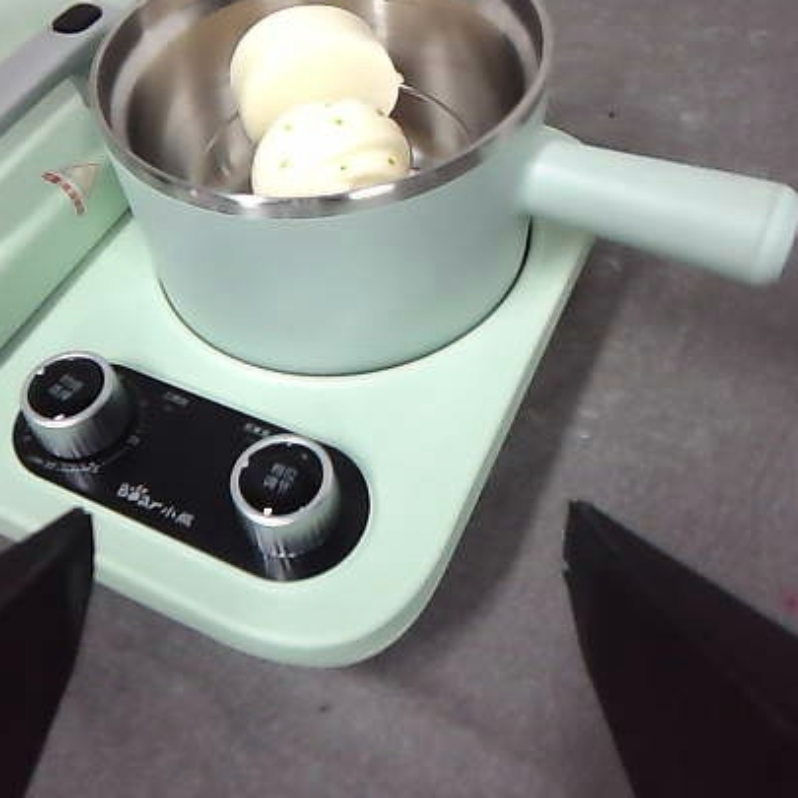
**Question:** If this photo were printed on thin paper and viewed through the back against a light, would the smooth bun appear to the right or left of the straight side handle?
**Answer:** right

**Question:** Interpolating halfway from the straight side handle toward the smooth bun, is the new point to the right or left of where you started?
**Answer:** left

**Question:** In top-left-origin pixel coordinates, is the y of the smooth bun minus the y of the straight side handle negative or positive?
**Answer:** negative

